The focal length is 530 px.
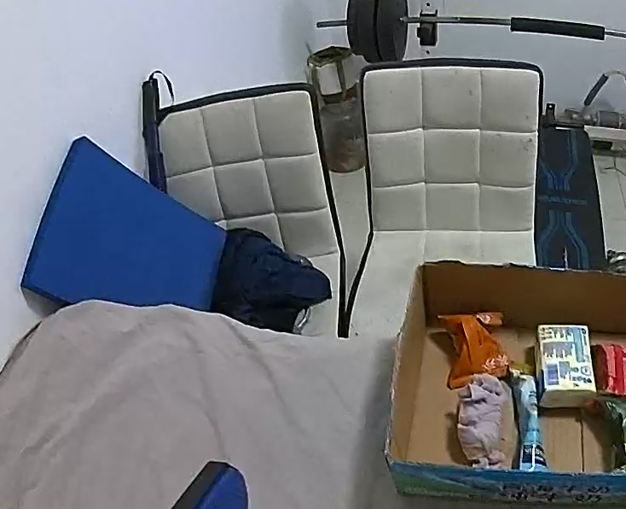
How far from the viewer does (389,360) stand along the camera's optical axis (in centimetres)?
69.4

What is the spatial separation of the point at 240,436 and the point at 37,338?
0.453 metres

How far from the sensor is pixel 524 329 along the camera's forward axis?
67.4 centimetres

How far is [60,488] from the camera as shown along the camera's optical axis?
0.634 m

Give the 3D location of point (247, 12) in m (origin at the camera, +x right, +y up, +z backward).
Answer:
(-0.258, 0.801, -1.628)

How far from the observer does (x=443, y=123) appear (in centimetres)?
118.6

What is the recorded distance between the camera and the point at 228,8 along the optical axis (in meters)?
1.506

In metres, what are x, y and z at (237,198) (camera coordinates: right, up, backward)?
(-0.193, 0.140, -1.314)

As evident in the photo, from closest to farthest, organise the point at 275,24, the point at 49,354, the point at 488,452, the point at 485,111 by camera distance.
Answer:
the point at 488,452 → the point at 49,354 → the point at 485,111 → the point at 275,24

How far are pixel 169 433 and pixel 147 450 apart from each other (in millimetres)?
39

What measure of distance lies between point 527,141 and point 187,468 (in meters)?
0.999

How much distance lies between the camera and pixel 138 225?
1091 millimetres

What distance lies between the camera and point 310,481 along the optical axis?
590 mm

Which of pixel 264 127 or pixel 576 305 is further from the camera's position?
pixel 264 127

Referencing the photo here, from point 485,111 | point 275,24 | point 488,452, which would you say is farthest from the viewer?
point 275,24

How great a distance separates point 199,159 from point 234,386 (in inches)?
28.05

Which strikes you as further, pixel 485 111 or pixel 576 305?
pixel 485 111

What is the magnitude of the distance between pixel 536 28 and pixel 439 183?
93.5cm

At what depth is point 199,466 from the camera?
63.0 centimetres

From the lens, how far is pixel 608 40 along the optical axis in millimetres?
1890

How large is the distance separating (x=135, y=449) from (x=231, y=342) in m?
0.213

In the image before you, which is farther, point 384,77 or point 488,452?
point 384,77

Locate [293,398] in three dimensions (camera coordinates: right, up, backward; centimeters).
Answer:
(-3.0, -18.7, -68.0)
